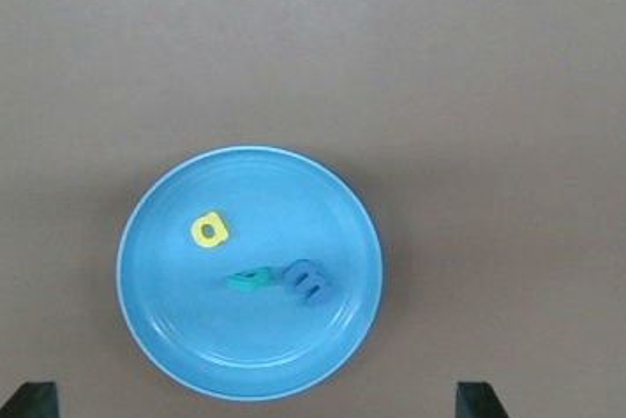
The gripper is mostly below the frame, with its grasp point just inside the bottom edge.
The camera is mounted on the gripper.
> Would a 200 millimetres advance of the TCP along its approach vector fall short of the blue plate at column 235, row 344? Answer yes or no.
yes
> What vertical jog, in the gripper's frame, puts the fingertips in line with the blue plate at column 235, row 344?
130 millimetres down
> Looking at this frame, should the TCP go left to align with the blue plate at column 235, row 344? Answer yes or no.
yes
